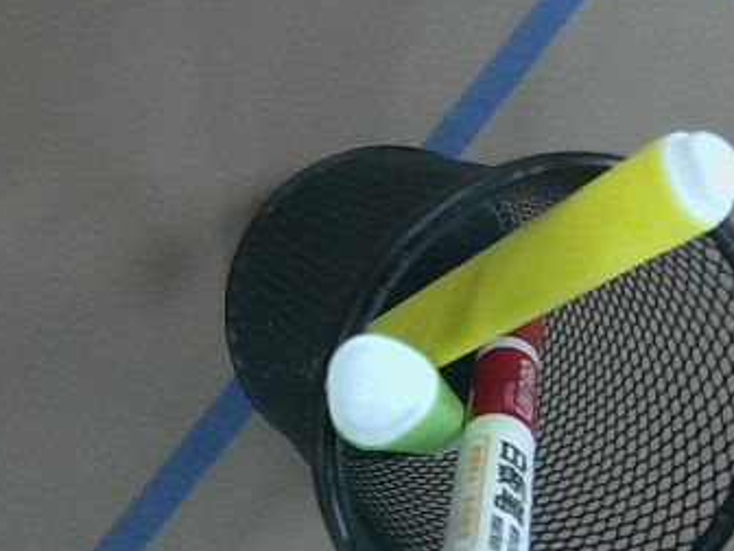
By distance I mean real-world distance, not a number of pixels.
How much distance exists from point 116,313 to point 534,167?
0.12 meters

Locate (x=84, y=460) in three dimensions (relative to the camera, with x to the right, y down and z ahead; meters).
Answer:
(-0.068, 0.044, 0.246)

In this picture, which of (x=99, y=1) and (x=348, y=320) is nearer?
(x=348, y=320)

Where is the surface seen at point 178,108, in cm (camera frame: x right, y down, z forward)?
(-4.4, -3.9, 23.9)

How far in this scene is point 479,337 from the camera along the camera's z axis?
0.632 feet

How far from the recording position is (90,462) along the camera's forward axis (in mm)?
246

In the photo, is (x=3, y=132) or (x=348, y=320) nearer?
(x=348, y=320)

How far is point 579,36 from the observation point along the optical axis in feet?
0.88

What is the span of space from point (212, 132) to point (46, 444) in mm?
84

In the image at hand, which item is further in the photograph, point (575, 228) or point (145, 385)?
point (145, 385)

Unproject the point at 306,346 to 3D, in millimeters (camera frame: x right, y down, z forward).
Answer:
(-12, 14, 199)

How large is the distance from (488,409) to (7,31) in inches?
5.25

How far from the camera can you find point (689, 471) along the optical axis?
20.8 centimetres

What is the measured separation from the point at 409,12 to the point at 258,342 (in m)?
0.09

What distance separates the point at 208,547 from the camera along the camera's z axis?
0.851ft

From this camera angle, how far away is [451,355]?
0.20 meters

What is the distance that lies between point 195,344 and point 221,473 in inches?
1.35

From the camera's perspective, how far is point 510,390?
19.3cm

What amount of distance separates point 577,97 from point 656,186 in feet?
0.41

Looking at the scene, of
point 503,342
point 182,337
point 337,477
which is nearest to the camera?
point 337,477

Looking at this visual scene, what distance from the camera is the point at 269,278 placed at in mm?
230

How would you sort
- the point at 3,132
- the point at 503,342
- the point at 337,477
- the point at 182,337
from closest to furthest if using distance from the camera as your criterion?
the point at 337,477 → the point at 503,342 → the point at 3,132 → the point at 182,337

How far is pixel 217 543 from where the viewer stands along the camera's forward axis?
260mm
